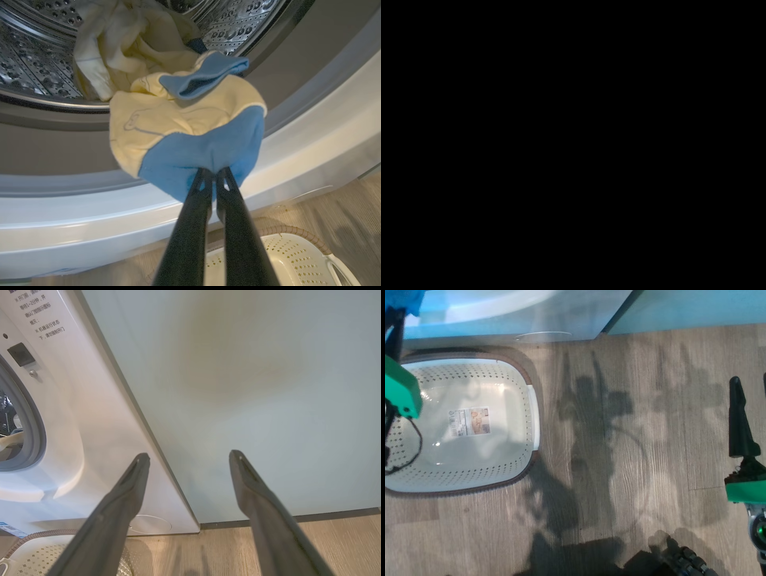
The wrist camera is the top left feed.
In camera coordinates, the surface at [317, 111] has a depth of 4.5 inches.
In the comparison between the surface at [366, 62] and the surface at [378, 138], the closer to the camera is the surface at [366, 62].
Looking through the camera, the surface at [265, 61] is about 4.6 inches away.
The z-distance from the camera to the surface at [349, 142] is 5.6 inches.
